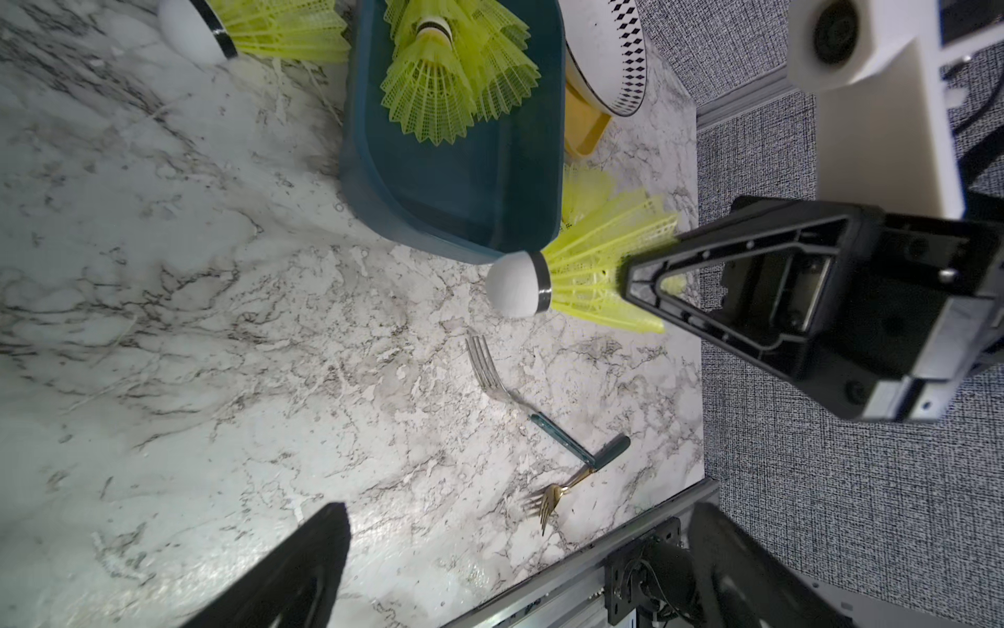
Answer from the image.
Q: Determine whether the neon yellow shuttlecock located at column 426, row 86 is narrower than 4.4 centimetres. Write 1 for yes and 0 for no.
A: 0
